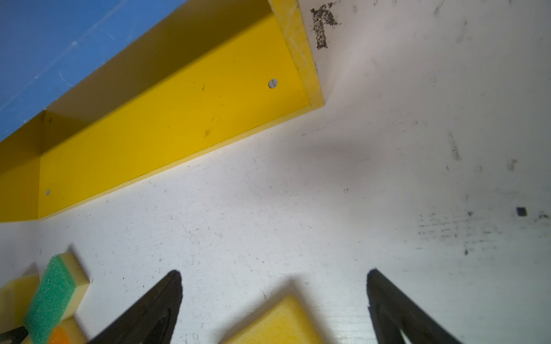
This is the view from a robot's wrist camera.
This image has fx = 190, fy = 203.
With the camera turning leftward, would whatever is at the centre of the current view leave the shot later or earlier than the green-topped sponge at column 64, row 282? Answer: Earlier
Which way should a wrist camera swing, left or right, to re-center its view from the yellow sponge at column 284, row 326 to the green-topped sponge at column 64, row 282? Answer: Left
